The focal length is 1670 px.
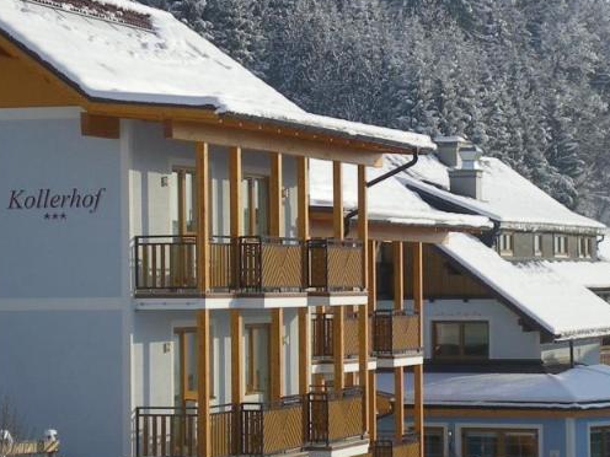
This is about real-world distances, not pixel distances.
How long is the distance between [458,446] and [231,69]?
1425cm

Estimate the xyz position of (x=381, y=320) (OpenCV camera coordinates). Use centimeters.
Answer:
(166, 198, 3606)

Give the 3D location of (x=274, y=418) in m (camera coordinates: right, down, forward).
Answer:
(-0.51, 3.25, 28.61)

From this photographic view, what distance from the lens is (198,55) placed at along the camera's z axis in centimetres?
3380

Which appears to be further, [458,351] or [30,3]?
[458,351]

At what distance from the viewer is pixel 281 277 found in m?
29.2

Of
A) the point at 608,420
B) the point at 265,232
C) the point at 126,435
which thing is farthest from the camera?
the point at 608,420

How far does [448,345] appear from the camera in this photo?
153 ft

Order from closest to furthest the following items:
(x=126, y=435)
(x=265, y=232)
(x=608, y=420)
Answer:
(x=126, y=435), (x=265, y=232), (x=608, y=420)

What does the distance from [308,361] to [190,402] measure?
2.64 metres

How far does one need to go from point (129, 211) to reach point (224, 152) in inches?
154

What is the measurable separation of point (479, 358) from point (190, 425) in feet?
66.2

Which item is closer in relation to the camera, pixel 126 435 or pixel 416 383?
pixel 126 435

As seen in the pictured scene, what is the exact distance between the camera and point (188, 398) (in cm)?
2913

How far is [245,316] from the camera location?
31.5 m

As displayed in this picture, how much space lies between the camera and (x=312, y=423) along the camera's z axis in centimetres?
3018

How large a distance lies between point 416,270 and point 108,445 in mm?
13594

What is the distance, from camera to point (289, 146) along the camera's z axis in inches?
1189

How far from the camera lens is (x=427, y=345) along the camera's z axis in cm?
4634

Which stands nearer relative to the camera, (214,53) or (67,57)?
(67,57)

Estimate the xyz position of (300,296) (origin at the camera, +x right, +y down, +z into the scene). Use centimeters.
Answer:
(-8, 122, 2981)

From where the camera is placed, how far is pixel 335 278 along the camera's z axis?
31266mm

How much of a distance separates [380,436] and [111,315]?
507 inches
